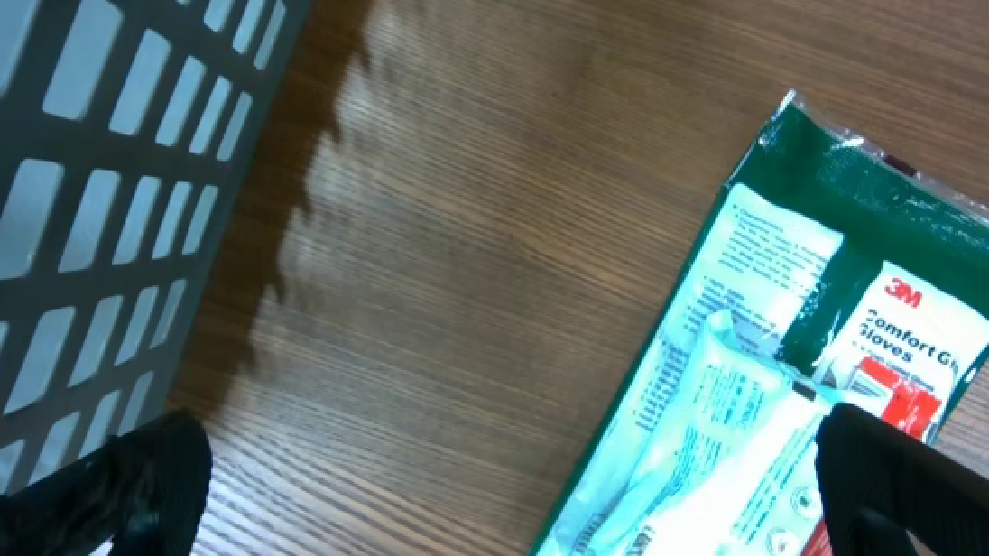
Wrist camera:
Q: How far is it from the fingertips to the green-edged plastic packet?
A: About 0.22m
